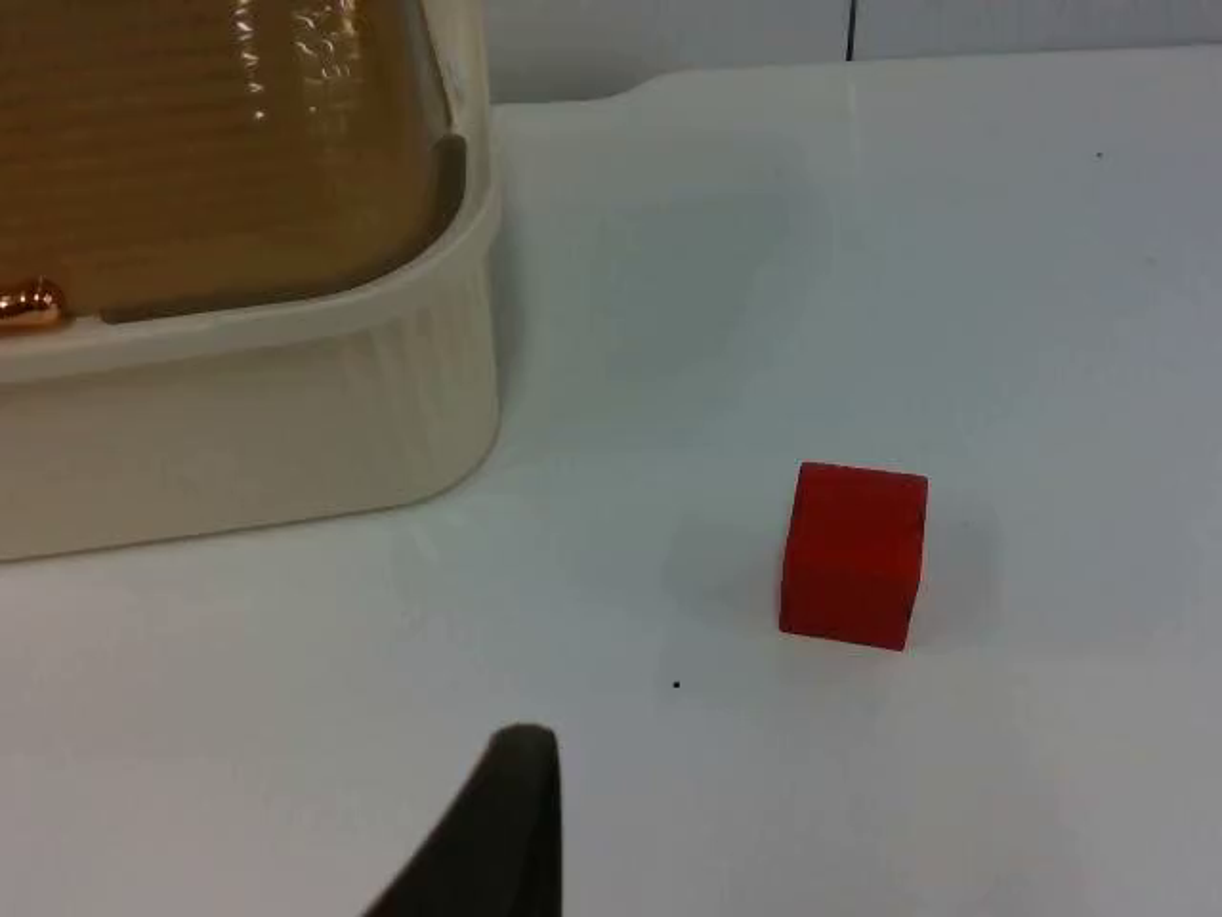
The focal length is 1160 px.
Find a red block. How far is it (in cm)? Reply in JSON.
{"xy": [854, 553], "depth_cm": 41.7}
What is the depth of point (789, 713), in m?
0.43
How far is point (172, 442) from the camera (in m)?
0.45
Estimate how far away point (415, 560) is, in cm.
49.3
